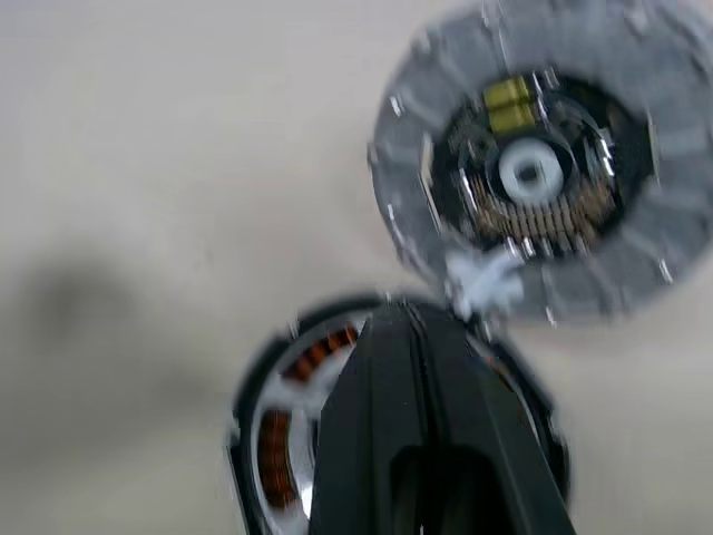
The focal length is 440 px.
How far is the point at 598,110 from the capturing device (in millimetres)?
110

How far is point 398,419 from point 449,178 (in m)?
0.088

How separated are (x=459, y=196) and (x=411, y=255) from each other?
0.023 metres

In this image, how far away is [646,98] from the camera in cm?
10.3

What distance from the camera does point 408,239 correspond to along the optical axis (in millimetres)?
139

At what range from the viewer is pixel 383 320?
83mm

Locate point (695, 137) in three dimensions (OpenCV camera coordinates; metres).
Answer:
(0.079, -0.030, 0.101)

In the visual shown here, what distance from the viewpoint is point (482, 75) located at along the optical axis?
0.116m

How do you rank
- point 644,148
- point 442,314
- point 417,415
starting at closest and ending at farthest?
point 417,415
point 442,314
point 644,148

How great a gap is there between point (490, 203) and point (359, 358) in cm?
7.6

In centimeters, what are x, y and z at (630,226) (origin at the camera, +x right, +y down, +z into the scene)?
(7.4, -1.1, 11.6)

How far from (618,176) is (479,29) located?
5.2 cm

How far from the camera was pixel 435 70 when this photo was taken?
118 millimetres

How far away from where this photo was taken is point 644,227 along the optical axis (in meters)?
0.114

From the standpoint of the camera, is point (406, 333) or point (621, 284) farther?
point (621, 284)

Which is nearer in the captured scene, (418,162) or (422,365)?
(422,365)

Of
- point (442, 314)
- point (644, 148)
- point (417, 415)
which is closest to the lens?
point (417, 415)

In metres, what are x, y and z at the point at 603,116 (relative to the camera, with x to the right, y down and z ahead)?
(0.063, -0.038, 0.110)

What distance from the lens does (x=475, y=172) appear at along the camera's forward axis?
129 mm

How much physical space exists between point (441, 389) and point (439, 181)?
0.267 feet

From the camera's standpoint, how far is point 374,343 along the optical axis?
76 millimetres

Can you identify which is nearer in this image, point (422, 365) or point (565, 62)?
point (422, 365)

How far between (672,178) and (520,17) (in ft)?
0.177
